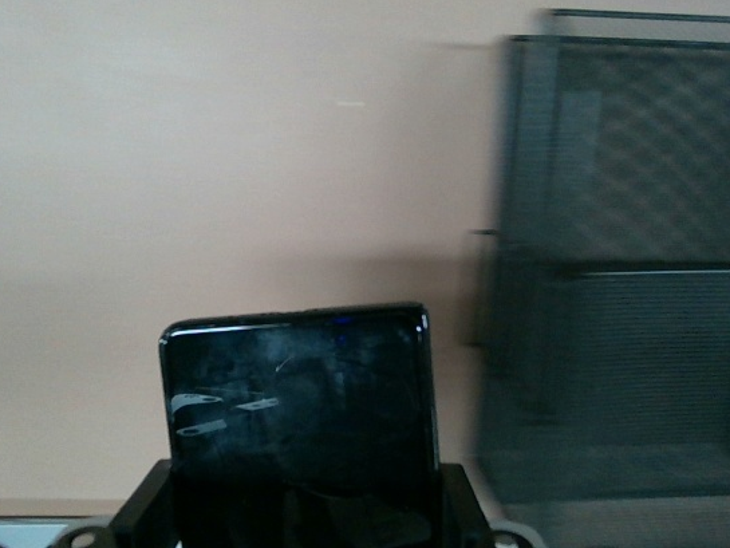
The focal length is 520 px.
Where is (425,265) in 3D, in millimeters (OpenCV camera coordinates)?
(45, -6, 393)

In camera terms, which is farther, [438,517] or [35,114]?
[35,114]

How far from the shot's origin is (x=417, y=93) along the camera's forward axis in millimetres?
367

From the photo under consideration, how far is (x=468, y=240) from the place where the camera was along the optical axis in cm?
39.2

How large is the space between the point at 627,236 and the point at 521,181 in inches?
3.80

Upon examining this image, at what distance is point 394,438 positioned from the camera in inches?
5.33

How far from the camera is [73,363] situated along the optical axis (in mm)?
382

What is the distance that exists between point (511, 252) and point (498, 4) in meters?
0.172

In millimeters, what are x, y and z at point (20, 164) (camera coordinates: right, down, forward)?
(-237, -76, 350)

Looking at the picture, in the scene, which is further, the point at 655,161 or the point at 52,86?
the point at 655,161

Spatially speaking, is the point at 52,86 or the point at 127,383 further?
the point at 127,383

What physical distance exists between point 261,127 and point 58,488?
32.8 centimetres

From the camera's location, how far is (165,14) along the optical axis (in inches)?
13.45

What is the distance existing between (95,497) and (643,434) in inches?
17.93

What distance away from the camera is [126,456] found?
0.401 meters

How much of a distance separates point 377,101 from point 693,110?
0.762 ft

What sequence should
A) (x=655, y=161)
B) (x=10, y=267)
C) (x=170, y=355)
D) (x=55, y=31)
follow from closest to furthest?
(x=170, y=355) → (x=55, y=31) → (x=10, y=267) → (x=655, y=161)

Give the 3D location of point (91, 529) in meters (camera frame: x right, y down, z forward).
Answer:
(-0.061, 0.057, 0.111)

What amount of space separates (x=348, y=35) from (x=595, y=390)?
328 millimetres

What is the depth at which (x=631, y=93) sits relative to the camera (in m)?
0.380

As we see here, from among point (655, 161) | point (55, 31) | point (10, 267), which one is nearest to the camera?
point (55, 31)

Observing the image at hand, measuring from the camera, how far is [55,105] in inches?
13.59

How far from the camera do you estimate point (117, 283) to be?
14.71 inches
